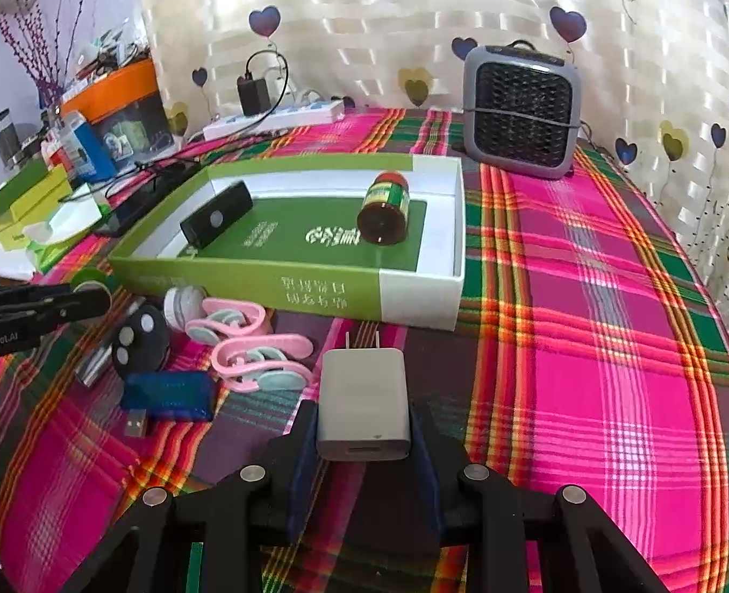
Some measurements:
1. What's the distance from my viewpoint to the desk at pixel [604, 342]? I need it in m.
It's about 0.147 m away.
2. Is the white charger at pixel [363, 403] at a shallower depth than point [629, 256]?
Yes
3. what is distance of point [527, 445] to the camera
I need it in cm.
It's roughly 11.6 cm from the lens.
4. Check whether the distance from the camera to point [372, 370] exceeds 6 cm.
Yes
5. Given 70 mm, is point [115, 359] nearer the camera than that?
No
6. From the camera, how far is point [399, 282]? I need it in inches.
Somewhere near 5.8 in.
